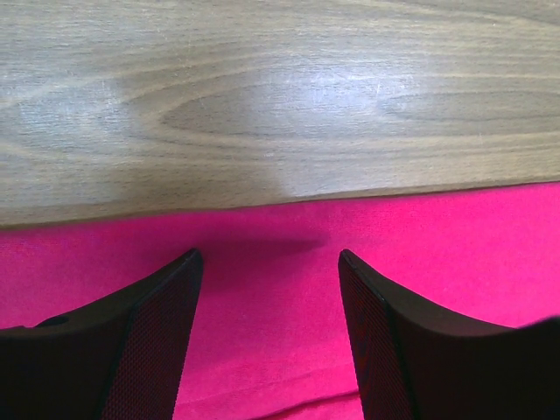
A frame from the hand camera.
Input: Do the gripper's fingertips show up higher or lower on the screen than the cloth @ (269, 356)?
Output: The gripper's fingertips are higher in the 2D image.
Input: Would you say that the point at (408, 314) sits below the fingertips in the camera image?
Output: Yes.
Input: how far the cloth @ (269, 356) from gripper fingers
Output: Around 6 centimeters, I'd say.
